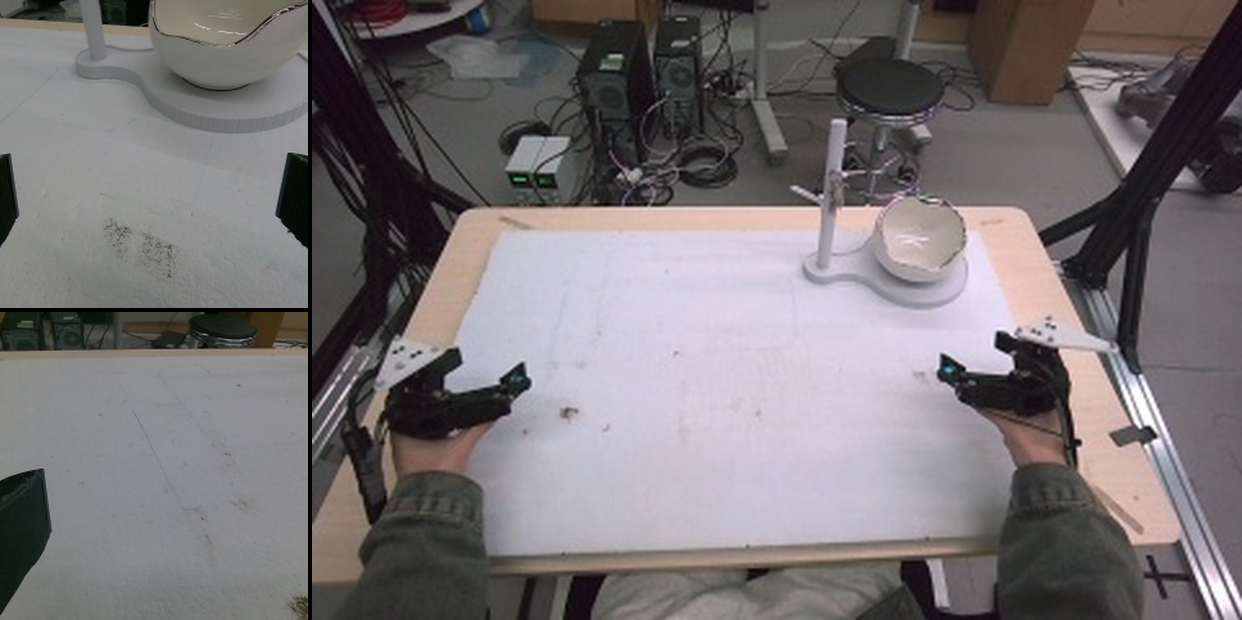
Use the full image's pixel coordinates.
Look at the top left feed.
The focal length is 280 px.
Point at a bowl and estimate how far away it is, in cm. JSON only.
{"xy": [230, 44], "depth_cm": 20.4}
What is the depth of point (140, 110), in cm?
27.6
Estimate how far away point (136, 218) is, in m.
0.192
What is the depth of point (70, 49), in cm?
39.2
